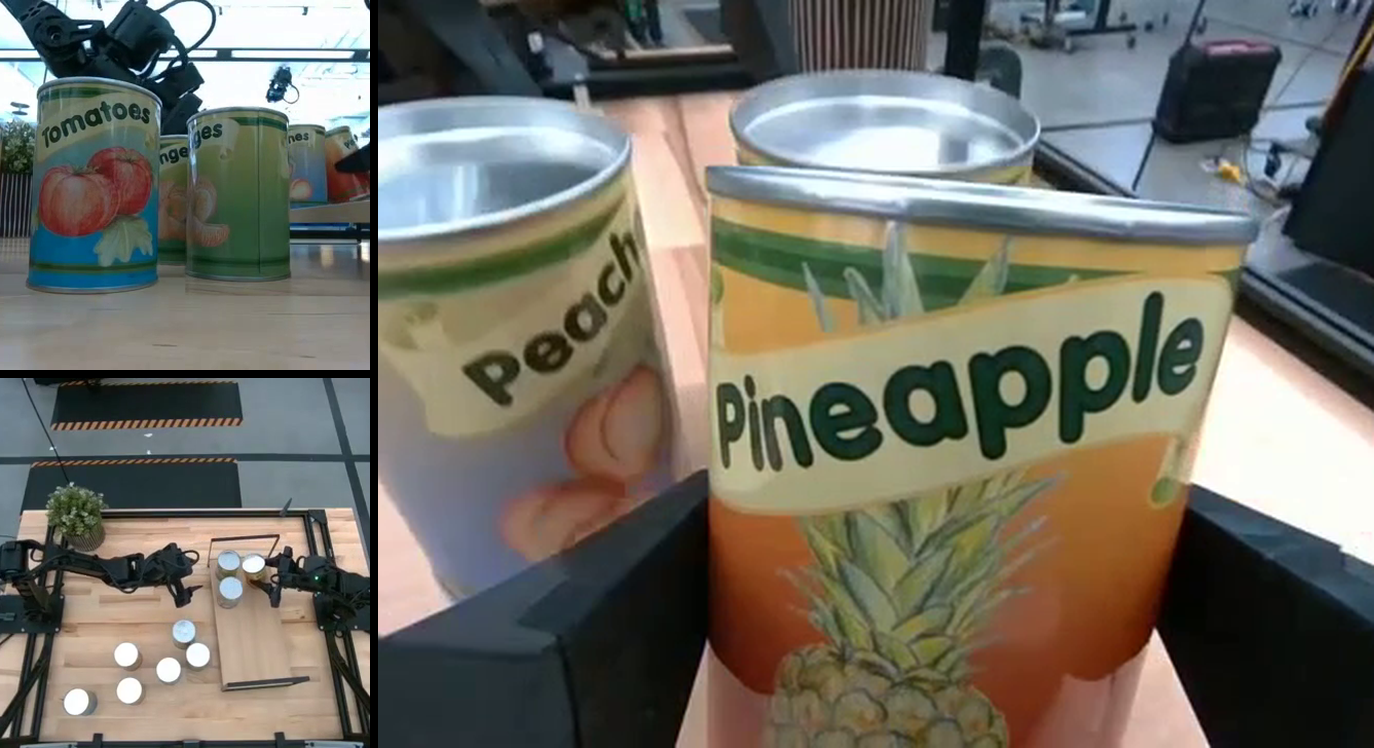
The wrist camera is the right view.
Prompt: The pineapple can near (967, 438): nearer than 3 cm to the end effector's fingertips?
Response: No.

